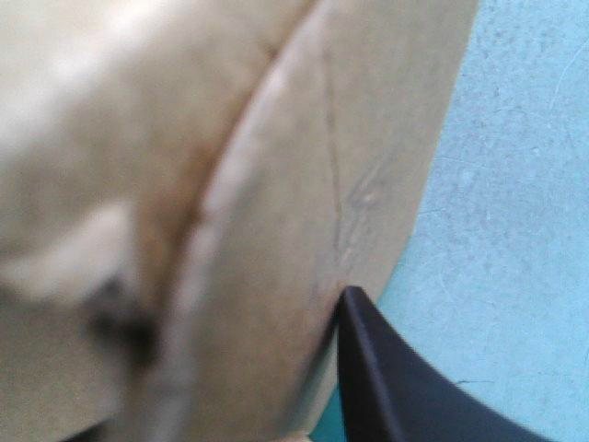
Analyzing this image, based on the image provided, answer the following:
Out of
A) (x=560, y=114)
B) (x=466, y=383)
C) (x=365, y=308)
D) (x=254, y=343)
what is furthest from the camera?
(x=560, y=114)

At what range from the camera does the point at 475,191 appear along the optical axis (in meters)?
0.229

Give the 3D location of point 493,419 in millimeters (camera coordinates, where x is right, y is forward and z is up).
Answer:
(28, 65, -31)

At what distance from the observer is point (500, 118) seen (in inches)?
9.54

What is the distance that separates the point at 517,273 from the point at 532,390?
5.0 centimetres

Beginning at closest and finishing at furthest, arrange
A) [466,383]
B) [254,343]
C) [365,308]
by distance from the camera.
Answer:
[254,343] < [365,308] < [466,383]

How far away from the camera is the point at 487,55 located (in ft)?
0.848

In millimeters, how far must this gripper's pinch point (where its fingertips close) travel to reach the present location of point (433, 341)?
107

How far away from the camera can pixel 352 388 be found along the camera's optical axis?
0.097 m

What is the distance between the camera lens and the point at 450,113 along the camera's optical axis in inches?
9.74

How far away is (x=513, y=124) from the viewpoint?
0.787ft

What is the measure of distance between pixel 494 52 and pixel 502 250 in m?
0.117

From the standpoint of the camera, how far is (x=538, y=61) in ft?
0.829

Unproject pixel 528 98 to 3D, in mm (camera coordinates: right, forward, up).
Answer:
(125, 245, 54)

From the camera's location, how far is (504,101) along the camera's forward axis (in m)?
0.246

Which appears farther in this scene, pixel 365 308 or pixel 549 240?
pixel 549 240

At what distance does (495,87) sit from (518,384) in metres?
0.151

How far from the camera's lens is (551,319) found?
201mm

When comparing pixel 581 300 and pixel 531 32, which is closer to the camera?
pixel 581 300

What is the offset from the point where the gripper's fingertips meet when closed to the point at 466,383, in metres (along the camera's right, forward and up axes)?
(0.072, 0.074, -0.047)

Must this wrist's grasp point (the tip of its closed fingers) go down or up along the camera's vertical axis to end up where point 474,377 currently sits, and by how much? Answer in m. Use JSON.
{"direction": "down", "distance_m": 0.044}

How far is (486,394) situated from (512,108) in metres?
0.144

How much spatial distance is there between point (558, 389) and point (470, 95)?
0.489 ft

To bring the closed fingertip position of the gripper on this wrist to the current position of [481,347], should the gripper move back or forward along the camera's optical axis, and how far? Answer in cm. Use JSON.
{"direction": "forward", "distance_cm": 7.8}

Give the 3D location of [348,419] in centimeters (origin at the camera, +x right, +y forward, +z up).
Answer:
(1.2, 10.3, -5.0)

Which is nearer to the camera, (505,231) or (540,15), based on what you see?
(505,231)

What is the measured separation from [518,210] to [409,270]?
0.199 feet
